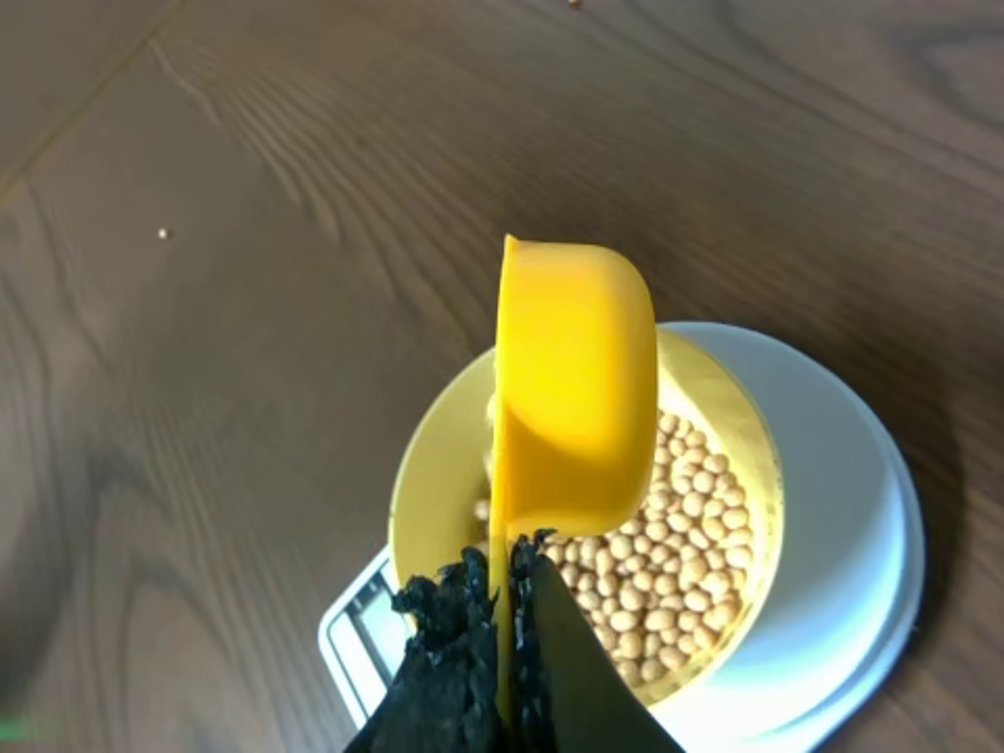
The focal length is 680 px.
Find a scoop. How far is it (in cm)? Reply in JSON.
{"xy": [578, 373], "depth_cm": 12.8}
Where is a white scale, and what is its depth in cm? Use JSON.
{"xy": [806, 670], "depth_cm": 19.0}
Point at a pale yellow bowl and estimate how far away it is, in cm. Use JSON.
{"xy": [442, 480], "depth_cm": 23.7}
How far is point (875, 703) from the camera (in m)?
0.209
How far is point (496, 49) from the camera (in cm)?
44.4
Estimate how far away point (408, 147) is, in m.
0.440
